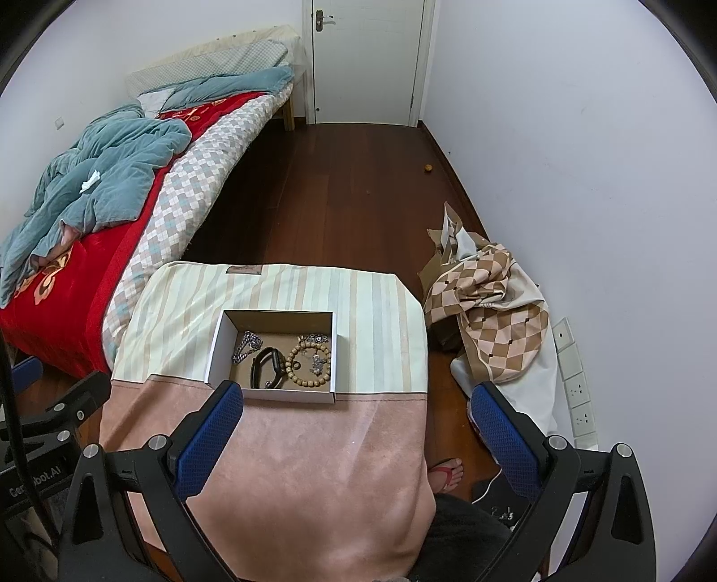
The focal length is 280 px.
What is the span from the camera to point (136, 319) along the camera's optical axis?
44.2 centimetres

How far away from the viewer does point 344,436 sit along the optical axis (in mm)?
371

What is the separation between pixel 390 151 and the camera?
1699mm

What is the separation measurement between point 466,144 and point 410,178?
0.41 m

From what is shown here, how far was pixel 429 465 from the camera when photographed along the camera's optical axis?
71.8cm

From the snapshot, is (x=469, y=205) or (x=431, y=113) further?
(x=431, y=113)

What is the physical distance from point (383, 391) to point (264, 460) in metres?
0.21

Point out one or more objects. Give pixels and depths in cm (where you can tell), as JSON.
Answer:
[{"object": "silver chain", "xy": [245, 345]}, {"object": "white door", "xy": [367, 58]}, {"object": "black watch", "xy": [267, 367], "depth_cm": 42.1}, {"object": "cloth-covered table", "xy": [314, 469], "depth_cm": 34.1}, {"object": "white cardboard box", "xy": [216, 347], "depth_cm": 36.6}, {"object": "wooden bead bracelet", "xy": [310, 363]}]

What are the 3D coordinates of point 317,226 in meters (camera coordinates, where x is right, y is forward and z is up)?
(-0.186, 1.252, 0.365)

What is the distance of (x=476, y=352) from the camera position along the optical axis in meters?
0.68

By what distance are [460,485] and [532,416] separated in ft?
1.01

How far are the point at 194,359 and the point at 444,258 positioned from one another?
2.607ft

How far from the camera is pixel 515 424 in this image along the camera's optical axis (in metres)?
0.08

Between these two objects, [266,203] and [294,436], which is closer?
[294,436]

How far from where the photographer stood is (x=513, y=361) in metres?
0.66

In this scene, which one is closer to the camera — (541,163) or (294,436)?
(294,436)

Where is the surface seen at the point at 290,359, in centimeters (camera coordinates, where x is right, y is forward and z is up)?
(-10.5, 42.5, -8.8)

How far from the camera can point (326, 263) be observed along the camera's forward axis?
1.14m
